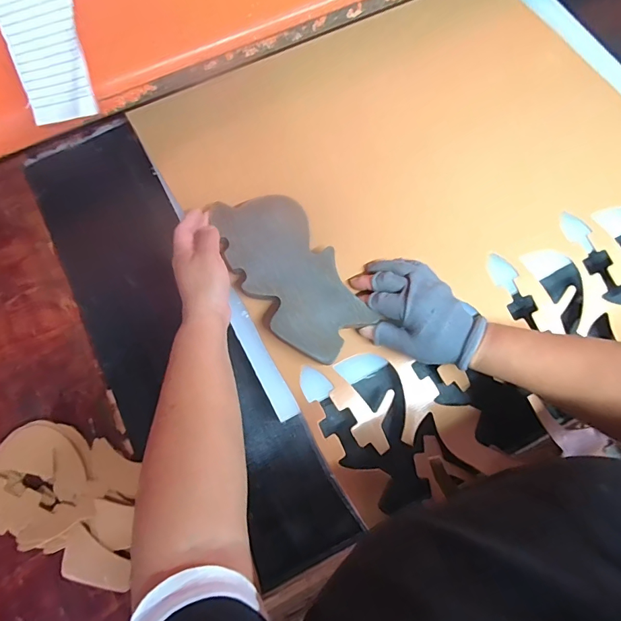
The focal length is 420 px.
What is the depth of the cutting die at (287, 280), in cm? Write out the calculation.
Edge pixels: (216, 201), (334, 362)
Physical size: about 21.1 cm
Apparent size = sqrt((334 - 216)^2 + (362 - 201)^2) = 200 px
Depth = focal length * physical size / apparent size = 420 * 21.1 / 200 = 44.3 cm
